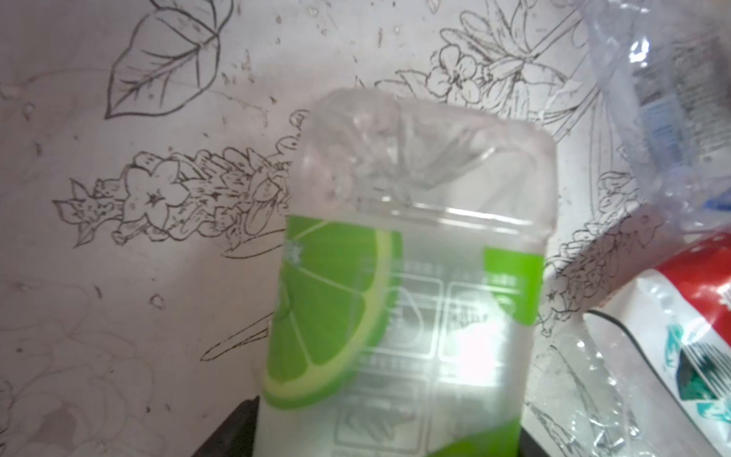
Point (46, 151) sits four inches from the camera.
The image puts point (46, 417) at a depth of four inches.
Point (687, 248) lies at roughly four inches from the camera.
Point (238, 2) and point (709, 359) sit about seven inches from each other.
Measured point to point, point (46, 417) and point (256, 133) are four inches apart.
